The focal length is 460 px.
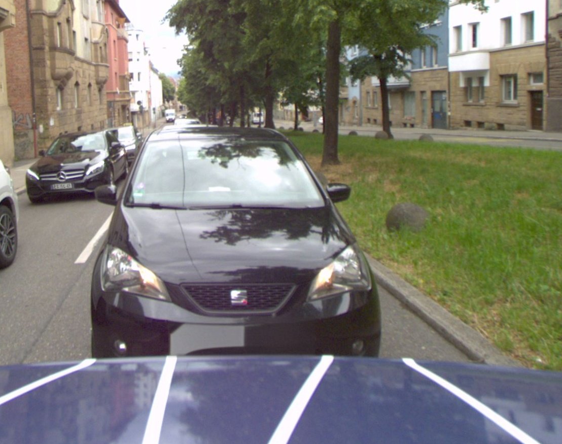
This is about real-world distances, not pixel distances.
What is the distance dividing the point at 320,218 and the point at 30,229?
592 centimetres

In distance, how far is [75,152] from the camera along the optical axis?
1070 centimetres

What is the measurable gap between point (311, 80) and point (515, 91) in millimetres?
11769

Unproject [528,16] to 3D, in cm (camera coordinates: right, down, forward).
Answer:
(1277, -1108, 2675)

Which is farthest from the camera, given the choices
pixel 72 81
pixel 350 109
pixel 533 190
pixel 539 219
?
pixel 350 109

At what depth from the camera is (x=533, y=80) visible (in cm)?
2726

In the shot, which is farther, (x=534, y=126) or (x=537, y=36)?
(x=534, y=126)

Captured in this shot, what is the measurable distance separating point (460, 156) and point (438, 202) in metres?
6.51

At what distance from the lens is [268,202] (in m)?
4.31

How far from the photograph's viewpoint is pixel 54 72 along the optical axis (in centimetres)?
2005

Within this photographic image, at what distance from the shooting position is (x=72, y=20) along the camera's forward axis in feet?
71.5

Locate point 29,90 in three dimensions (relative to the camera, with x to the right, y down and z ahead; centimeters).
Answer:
(-1204, -605, 1939)

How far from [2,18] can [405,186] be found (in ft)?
43.6

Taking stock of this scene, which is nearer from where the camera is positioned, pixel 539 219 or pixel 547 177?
pixel 539 219

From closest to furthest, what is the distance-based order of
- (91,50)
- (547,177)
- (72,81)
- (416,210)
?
(416,210)
(547,177)
(72,81)
(91,50)

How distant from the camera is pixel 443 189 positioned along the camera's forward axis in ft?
28.1

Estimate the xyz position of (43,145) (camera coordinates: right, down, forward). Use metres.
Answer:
(-11.48, -3.43, 20.15)

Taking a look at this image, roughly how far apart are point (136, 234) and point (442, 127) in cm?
3616

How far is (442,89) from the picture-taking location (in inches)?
1384

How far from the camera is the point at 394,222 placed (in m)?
5.90

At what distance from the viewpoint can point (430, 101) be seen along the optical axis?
3697cm

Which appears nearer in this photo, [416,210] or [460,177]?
[416,210]

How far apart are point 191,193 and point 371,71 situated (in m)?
16.1
